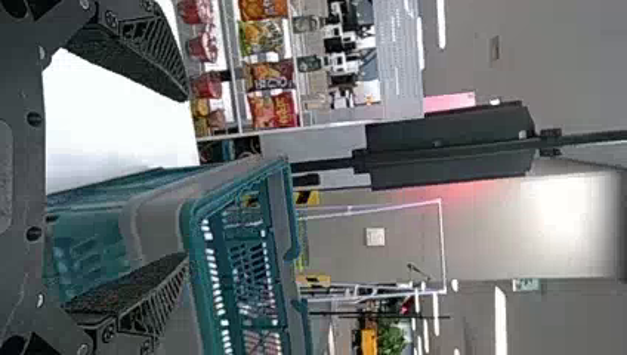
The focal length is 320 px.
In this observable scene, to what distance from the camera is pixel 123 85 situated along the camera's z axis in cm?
50.3

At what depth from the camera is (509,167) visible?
1.44 m

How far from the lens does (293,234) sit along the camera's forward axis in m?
0.54

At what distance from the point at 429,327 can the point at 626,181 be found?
4.47 meters

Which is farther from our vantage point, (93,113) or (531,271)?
(531,271)

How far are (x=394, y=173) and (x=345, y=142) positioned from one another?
76.6 cm

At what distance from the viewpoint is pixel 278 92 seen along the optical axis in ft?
5.12

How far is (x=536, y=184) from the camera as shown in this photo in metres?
2.04

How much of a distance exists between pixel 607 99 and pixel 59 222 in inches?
113.77

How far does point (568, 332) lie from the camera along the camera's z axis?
2623mm

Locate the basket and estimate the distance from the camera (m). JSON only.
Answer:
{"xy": [158, 213], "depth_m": 0.242}

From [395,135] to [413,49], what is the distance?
0.43m

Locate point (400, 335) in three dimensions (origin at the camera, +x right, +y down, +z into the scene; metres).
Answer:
(1.547, 2.847, 5.705)

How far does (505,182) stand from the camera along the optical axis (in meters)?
2.07

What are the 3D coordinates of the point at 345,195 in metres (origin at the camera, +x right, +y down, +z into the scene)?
(0.227, 0.142, 2.308)

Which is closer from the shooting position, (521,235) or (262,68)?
(262,68)

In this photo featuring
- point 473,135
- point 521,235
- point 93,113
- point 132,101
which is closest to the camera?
point 93,113

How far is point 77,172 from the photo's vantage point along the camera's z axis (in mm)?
411
